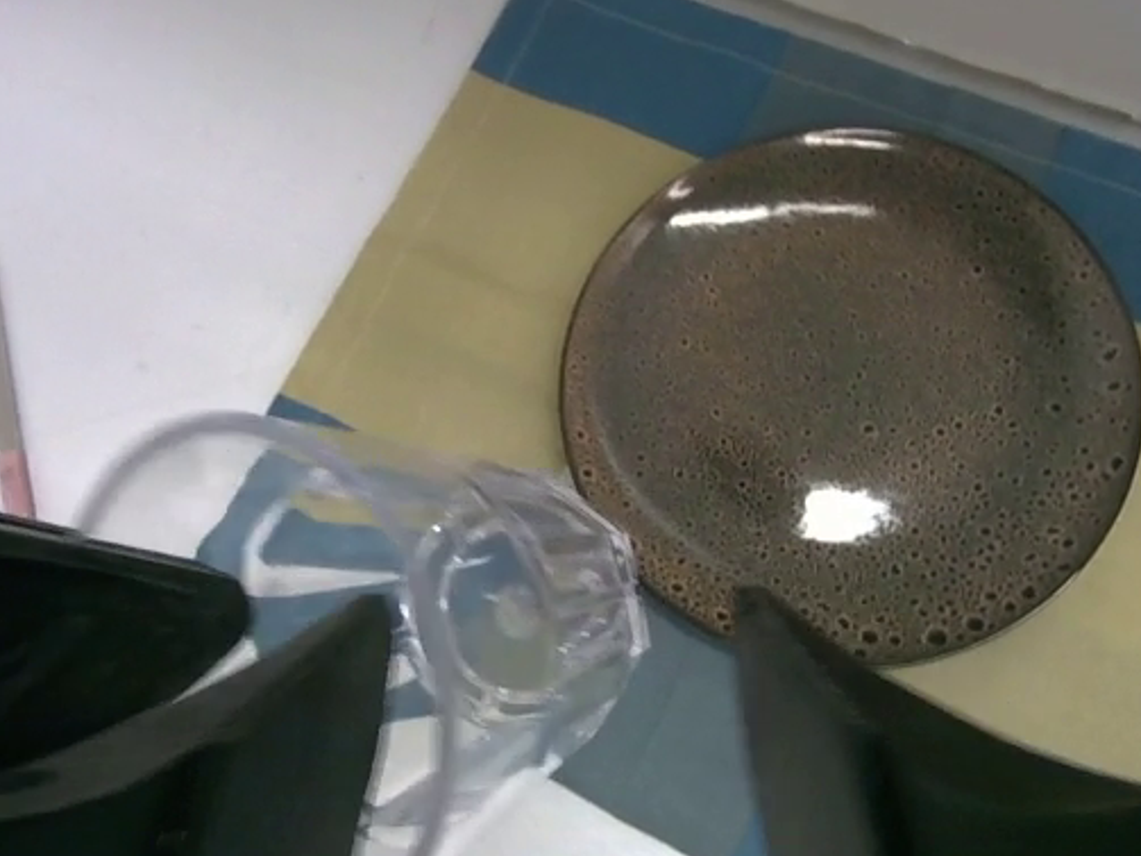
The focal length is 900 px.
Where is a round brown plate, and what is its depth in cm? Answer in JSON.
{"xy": [854, 393], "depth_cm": 39.3}
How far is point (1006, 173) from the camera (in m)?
0.39
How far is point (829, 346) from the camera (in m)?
0.40
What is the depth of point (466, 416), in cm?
42.3
